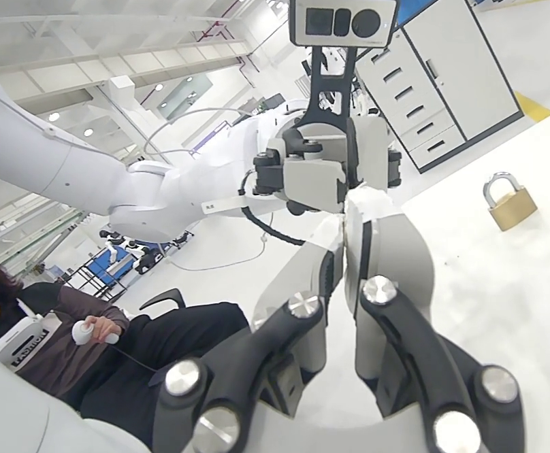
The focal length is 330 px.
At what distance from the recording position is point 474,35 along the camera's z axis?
1.655 m

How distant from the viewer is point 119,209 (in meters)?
0.500

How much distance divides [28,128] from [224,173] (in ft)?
0.880

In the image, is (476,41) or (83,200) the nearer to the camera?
(83,200)

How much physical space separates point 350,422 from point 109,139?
22.286 ft

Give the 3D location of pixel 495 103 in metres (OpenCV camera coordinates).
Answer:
(1.394, -0.787, 1.809)

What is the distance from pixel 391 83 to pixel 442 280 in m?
1.932

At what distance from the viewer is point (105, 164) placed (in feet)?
1.621

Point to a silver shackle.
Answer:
(499, 176)

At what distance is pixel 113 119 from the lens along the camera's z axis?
5.788m

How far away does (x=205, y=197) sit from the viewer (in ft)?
1.439

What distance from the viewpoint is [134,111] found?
5.789 meters

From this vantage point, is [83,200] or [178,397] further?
[83,200]

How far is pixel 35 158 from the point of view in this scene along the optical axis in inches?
17.57

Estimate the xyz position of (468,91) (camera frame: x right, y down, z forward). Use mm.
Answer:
(1210, -852, 1817)

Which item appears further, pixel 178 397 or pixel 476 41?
pixel 476 41

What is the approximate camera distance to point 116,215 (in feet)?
1.645

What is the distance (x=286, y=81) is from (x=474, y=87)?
520.0cm
